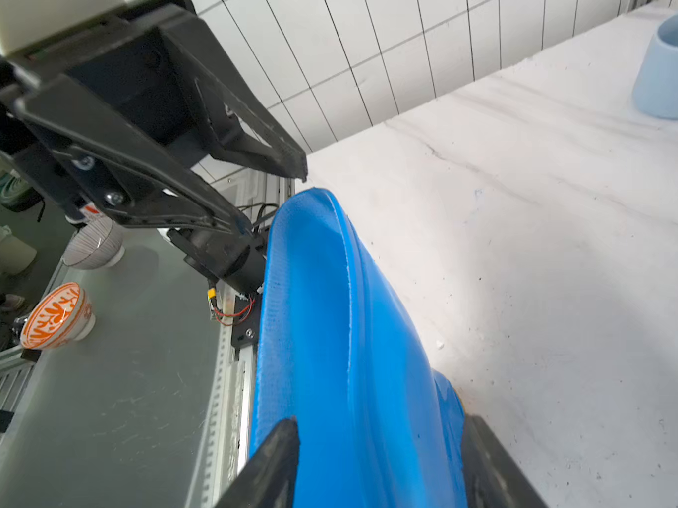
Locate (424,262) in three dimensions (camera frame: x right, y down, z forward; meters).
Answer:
(0.119, 0.010, 0.444)

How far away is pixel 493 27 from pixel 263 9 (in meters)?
0.419

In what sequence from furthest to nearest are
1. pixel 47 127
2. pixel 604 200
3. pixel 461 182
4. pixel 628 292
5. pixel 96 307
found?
pixel 96 307
pixel 461 182
pixel 604 200
pixel 628 292
pixel 47 127

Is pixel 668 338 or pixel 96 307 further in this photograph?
pixel 96 307

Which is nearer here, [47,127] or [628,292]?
[47,127]

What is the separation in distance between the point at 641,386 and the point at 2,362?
95.1 cm

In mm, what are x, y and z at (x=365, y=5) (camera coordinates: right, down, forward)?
(48, -404, 569)

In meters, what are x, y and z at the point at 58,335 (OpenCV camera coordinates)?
(-0.447, 0.122, 0.598)

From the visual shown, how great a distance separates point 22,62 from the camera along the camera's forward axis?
137mm

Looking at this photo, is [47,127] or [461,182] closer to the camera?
[47,127]

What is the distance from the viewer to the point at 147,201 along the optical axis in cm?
17.0

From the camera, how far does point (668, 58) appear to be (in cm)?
35.7

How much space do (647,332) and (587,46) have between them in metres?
0.493

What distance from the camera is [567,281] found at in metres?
0.351

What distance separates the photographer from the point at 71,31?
14.7 cm

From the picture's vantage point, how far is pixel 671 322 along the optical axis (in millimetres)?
290

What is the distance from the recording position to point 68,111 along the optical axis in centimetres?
13.0

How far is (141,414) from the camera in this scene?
0.501m

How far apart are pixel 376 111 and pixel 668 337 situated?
60.3 cm

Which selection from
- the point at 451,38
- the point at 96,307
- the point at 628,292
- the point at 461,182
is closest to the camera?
the point at 628,292

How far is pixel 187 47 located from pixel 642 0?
2.693 feet

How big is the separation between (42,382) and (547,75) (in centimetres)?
99.2

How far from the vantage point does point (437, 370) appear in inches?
14.26
